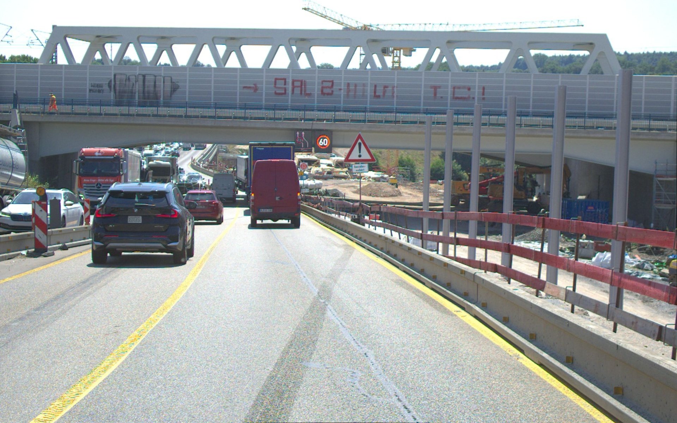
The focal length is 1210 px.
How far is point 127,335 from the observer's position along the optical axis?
40.9 ft

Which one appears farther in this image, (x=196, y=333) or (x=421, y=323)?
(x=421, y=323)

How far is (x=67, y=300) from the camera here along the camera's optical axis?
16.0 meters

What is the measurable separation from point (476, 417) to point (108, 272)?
1400cm

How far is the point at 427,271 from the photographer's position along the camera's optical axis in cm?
2050

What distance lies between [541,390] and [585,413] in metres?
0.86

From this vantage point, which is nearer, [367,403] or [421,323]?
[367,403]

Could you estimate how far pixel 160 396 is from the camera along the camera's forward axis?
8856mm

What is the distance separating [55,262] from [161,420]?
1629 cm

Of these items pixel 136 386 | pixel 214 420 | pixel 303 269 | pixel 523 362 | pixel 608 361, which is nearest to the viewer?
pixel 214 420

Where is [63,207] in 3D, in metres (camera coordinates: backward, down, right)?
(-30.78, 0.00, -6.93)

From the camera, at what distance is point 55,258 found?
986 inches

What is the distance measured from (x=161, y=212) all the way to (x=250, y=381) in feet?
43.5

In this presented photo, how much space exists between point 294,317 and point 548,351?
15.3 feet

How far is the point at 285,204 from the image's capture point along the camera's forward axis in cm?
4605

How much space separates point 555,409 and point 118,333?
18.3 feet

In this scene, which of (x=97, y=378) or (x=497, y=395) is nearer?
(x=497, y=395)

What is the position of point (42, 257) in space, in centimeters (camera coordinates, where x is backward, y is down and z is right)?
(-2547, 104, -620)

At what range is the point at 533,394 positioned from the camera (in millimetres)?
9012

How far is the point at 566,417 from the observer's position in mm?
8176

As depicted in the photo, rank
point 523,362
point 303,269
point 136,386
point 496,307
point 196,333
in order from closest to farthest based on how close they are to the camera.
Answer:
point 136,386
point 523,362
point 196,333
point 496,307
point 303,269

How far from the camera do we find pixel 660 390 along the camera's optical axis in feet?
24.3

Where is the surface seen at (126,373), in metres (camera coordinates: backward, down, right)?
(-9.93, 1.36, -1.73)
